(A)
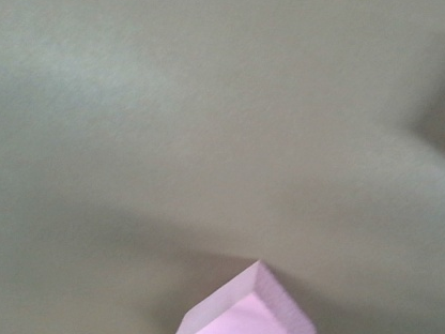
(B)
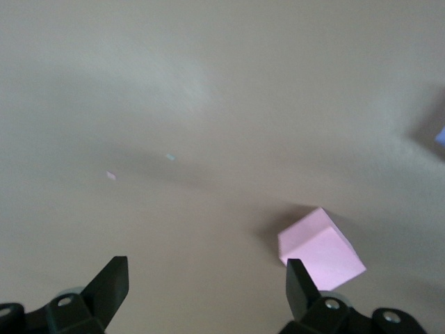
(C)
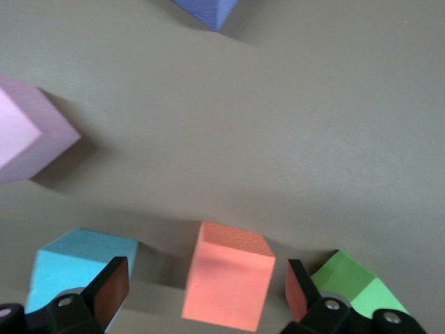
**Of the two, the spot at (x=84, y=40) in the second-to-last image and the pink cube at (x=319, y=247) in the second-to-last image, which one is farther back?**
The spot at (x=84, y=40) in the second-to-last image

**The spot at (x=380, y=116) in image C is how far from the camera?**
26.4 centimeters

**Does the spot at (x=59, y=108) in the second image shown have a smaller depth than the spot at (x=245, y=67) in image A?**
No

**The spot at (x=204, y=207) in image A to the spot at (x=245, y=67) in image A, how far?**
9.2 centimeters

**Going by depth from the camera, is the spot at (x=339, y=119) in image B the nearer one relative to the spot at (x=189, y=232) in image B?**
Yes

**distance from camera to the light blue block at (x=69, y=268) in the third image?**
19.9 centimeters

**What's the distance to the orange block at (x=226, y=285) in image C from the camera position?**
20.6 centimeters

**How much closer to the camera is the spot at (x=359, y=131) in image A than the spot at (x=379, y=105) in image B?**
4.3 centimeters

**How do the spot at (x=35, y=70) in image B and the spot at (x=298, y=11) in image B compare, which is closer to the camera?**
The spot at (x=298, y=11) in image B

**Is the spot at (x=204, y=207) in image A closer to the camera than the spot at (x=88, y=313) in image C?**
No

